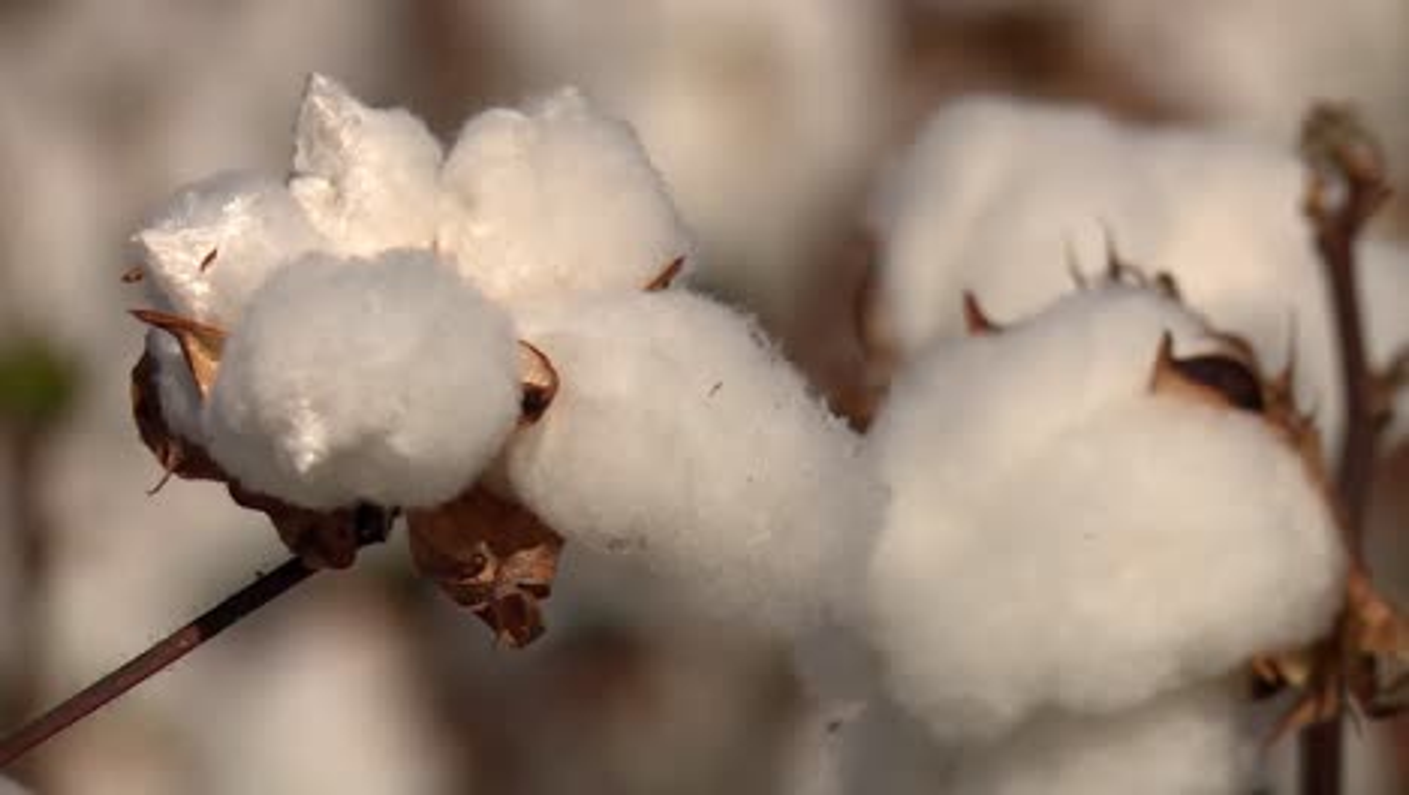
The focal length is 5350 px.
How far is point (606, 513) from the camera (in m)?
0.66
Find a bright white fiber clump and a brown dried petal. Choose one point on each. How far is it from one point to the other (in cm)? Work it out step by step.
Bright white fiber clump: at (1085, 522), depth: about 78.2 cm
Brown dried petal: at (489, 561), depth: about 66.8 cm
Offset across the image: about 8.3 cm
Depth offset = 78.2 - 66.8 = 11.4 cm
Total distance = sqrt(offset across the image^2 + depth offset^2) = sqrt(8.3^2 + 11.4^2) = 14.1 cm
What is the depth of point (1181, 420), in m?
0.79
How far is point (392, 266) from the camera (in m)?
0.65
